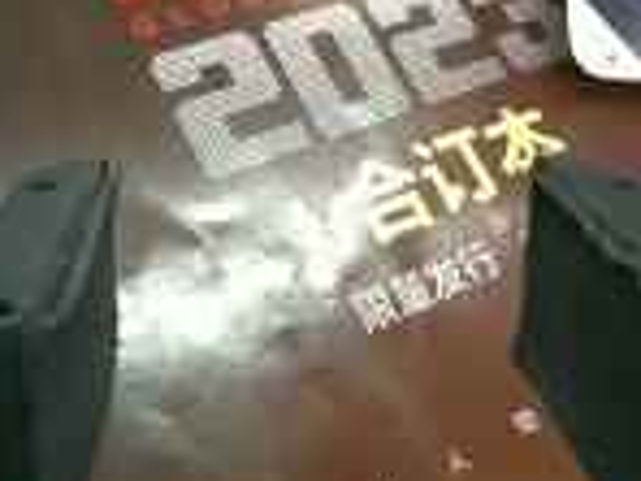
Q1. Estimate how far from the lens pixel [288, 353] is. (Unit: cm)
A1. 13.1 cm

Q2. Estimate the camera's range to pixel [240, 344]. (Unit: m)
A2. 0.129 m

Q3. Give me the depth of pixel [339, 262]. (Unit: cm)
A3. 13.9 cm

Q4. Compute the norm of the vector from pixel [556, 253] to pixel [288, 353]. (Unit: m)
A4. 0.048 m

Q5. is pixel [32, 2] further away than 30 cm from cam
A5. Nope

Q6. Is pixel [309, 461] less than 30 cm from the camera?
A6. Yep

